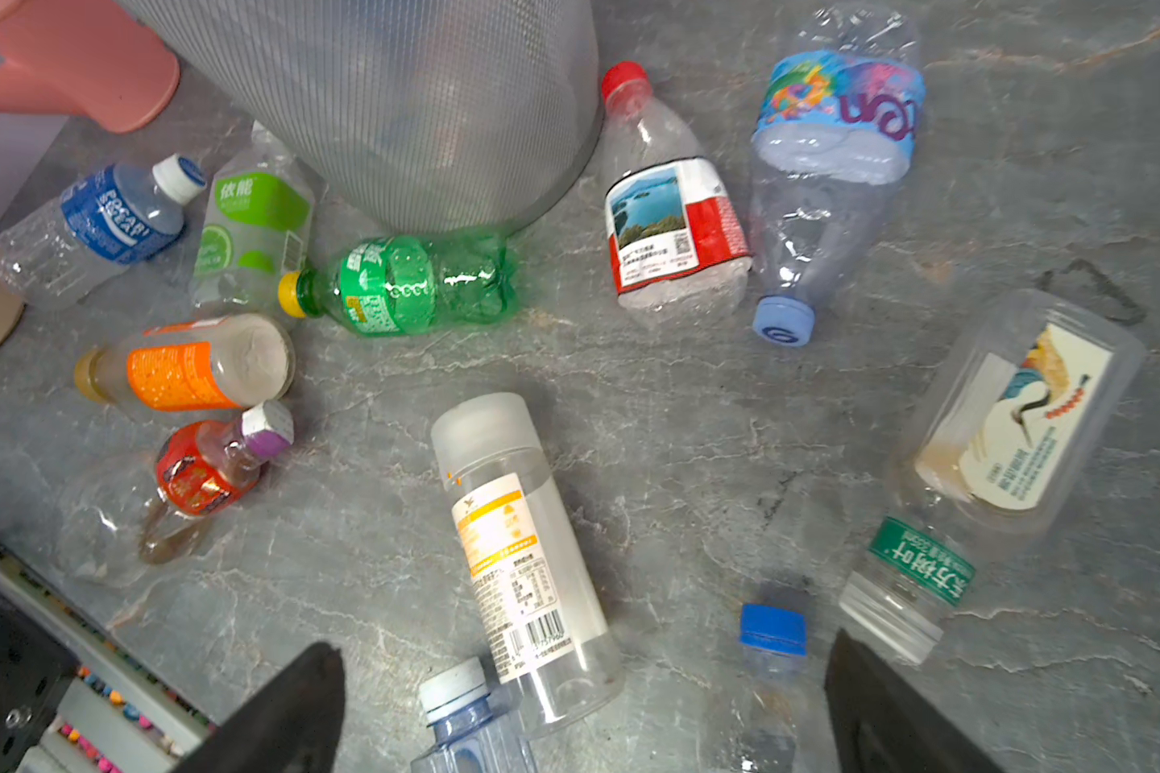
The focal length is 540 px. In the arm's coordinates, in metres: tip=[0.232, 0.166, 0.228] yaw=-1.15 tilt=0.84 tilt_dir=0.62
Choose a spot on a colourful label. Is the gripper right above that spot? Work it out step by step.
Colourful label: pixel (830, 88)
Where the gripper would land: (669, 615)
Offset right in the picture ≈ 0.109 m
Offset up in the picture ≈ 0.265 m
Picture right, in the arm's axes = (cos(yaw), sin(yaw)) = (cos(-1.15), sin(-1.15)) = (0.408, -0.913)
Picture up, in the arm's axes = (-sin(yaw), cos(yaw)) = (0.913, 0.408)
Move = offset right · picture right + offset up · picture up = 0.109 · (0.408, -0.913) + 0.265 · (0.913, 0.408) = (0.286, 0.009) m
Target = tip + move = (0.232, 0.166) + (0.286, 0.009) = (0.518, 0.175) m
Length of the move = √(0.286² + 0.009²) = 0.286 m
Lined up (within 0.02 m)? 0.286 ≥ 0.02, so no
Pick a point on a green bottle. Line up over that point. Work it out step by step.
Green bottle: pixel (407, 286)
Where the gripper would land: (669, 615)
Offset right in the picture ≈ -0.145 m
Offset up in the picture ≈ 0.171 m
Picture right, in the arm's axes = (cos(yaw), sin(yaw)) = (cos(-1.15), sin(-1.15)) = (0.408, -0.913)
Picture up, in the arm's axes = (-sin(yaw), cos(yaw)) = (0.913, 0.408)
Move = offset right · picture right + offset up · picture up = -0.145 · (0.408, -0.913) + 0.171 · (0.913, 0.408) = (0.097, 0.202) m
Target = tip + move = (0.232, 0.166) + (0.097, 0.202) = (0.329, 0.368) m
Length of the move = √(0.097² + 0.202²) = 0.224 m
Lined up before the move (within 0.02 m)? 0.224 ≥ 0.02, so no
